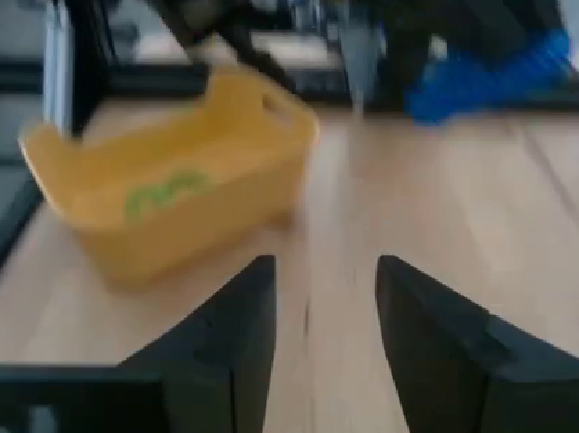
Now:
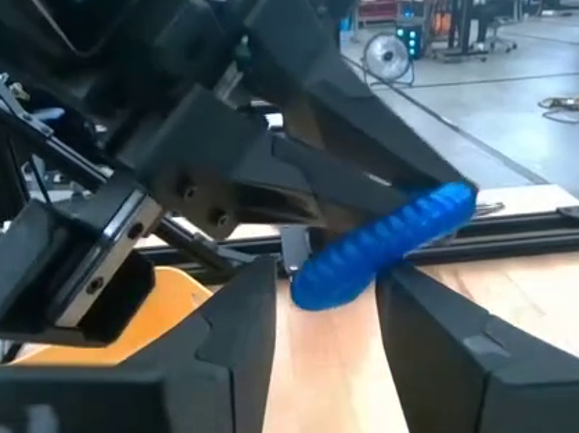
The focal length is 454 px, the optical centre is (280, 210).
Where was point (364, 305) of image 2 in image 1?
[437, 142]
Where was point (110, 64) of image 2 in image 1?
out of view
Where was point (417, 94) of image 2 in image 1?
out of view
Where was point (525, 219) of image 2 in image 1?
out of view
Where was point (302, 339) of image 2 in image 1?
[367, 163]
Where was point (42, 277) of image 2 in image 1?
out of view
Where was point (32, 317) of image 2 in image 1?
moved
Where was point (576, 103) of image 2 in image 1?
out of view
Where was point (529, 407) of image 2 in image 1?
on the gripper
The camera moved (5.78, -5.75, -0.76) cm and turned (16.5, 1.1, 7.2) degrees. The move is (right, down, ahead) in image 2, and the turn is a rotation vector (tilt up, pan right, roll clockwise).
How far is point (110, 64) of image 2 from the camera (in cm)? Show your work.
Same point in image 1: out of view, so can't triangulate
Depth by eye ≈ 13.2 cm
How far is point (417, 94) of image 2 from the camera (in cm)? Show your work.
Same point in image 1: out of view, so can't triangulate
Depth by eye ≈ 400.5 cm
